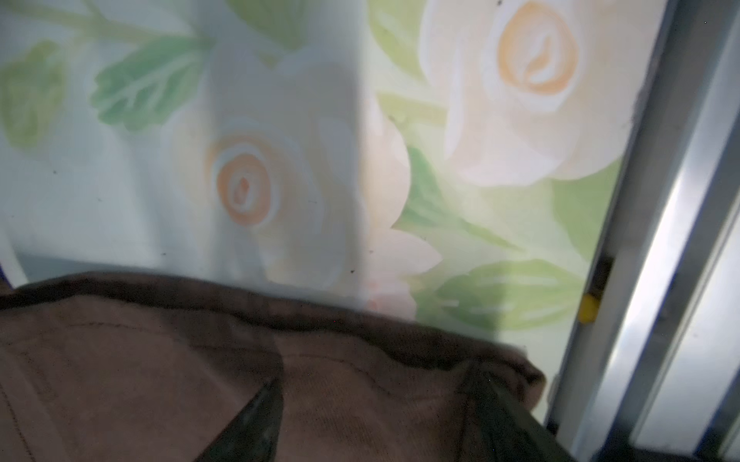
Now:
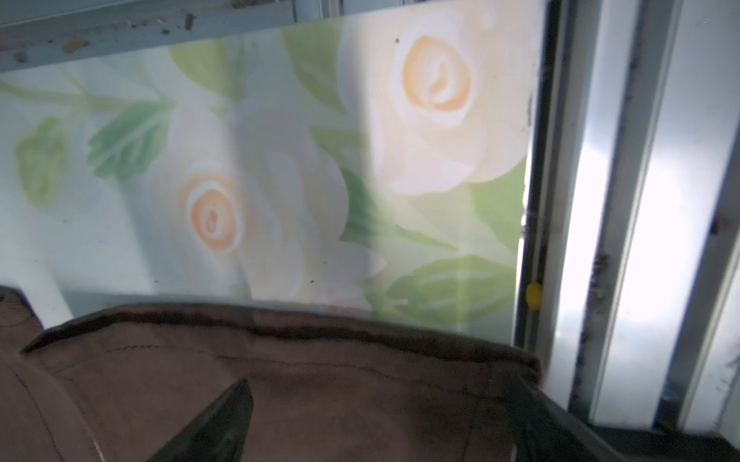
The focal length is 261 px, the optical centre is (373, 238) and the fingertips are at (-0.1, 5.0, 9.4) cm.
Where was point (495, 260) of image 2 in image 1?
[564, 267]
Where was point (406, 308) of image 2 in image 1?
[455, 310]
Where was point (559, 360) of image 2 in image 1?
[611, 378]
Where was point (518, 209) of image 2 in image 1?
[600, 214]
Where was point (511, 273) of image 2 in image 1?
[579, 283]
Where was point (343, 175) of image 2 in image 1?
[408, 154]
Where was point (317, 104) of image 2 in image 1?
[390, 65]
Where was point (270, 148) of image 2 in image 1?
[322, 111]
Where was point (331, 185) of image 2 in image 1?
[392, 164]
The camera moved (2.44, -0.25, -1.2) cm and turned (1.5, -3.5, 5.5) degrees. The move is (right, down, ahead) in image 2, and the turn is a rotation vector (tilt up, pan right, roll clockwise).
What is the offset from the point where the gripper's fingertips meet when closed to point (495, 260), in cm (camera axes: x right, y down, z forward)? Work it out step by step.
Same point in image 1: (564, 267)
Lens distortion: small
Corrected for the turn = (564, 267) rotated by (-1.5, 3.5, -5.5) degrees = (593, 255)
Shift in x = 593 - 495 = 98 px
Pixels from centre = 593 - 373 = 220 px
Depth = (focal length * move right - pixels from centre * move ahead) / shift = (261 * 2.44 - 220 * (-1.2)) / 98 = (636.84 - (-264)) / 98 = 900.84 / 98 = 9.2 cm
Right of the camera = (x - centre x) * depth / focal length = (495 - 373) * 9.2 / 261 = 4.3 cm
Down from the camera = (y - centre y) * depth / focal length = (260 - 238) * 9.2 / 261 = 0.8 cm
Offset = (right, down, depth) - fingertips = (4.3, 0.8, 9.2) - (-0.1, 5.0, 9.4) = (4.4, -4.2, -0.2) cm
Between the fingers? no
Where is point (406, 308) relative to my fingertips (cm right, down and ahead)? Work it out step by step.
Same point in image 1: (455, 310)
Lens distortion: small
Corrected for the turn = (455, 310) rotated by (-1.5, 3.5, -5.5) degrees = (481, 310)
Shift in x = 481 - 406 = 75 px
Pixels from centre = 481 - 373 = 108 px
Depth = (focal length * move right - pixels from centre * move ahead) / shift = (261 * 2.44 - 108 * (-1.2)) / 75 = (636.84 - (-129.6)) / 75 = 766.44 / 75 = 10.2 cm
Right of the camera = (x - centre x) * depth / focal length = (406 - 373) * 10.2 / 261 = 1.3 cm
Down from the camera = (y - centre y) * depth / focal length = (308 - 238) * 10.2 / 261 = 2.7 cm
Offset = (right, down, depth) - fingertips = (1.3, 2.7, 10.2) - (-0.1, 5.0, 9.4) = (1.4, -2.3, 0.8) cm
Between the fingers? no
